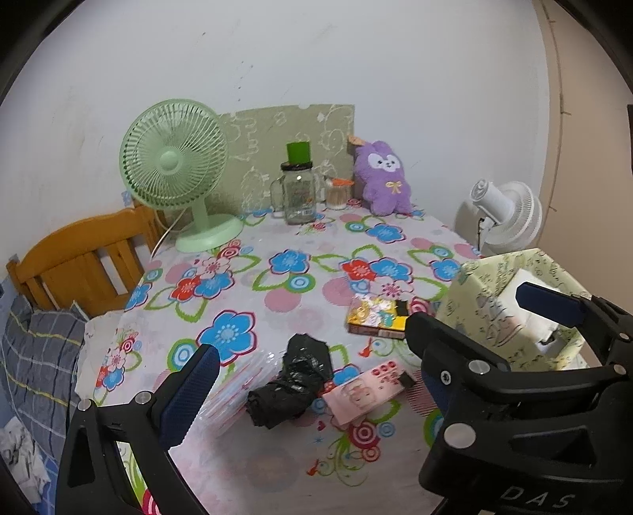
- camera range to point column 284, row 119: 53 cm.
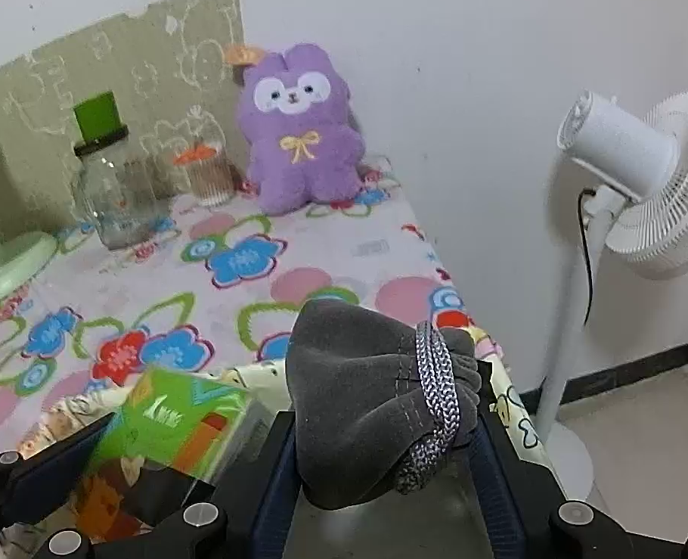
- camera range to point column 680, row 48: 58 cm.
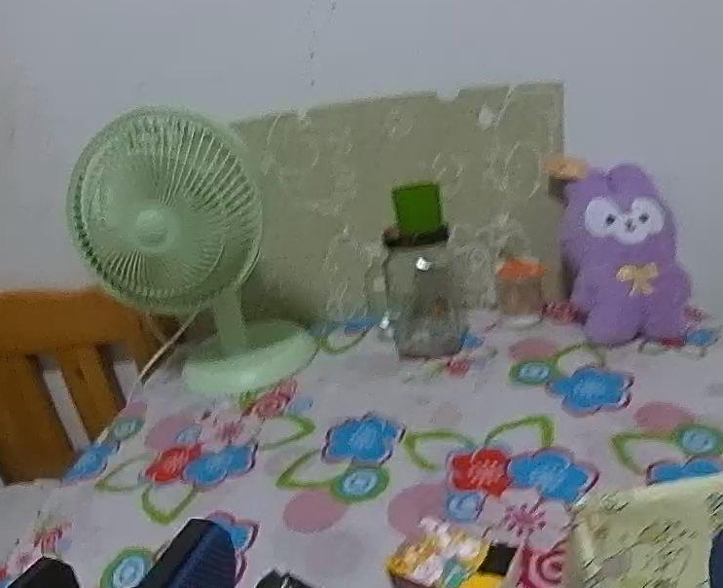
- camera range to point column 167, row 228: 56 cm.
